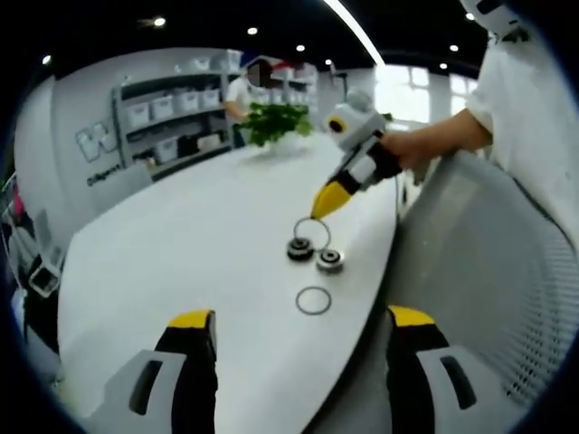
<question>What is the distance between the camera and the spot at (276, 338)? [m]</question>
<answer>0.187 metres</answer>
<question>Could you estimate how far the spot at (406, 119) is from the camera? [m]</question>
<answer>3.636 metres</answer>
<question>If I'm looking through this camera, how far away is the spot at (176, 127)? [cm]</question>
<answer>210.3 centimetres</answer>
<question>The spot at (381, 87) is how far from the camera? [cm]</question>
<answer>358.8 centimetres</answer>
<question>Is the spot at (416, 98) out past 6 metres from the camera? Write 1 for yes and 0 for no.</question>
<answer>0</answer>
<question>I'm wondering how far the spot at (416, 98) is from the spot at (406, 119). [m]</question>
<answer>0.669 metres</answer>
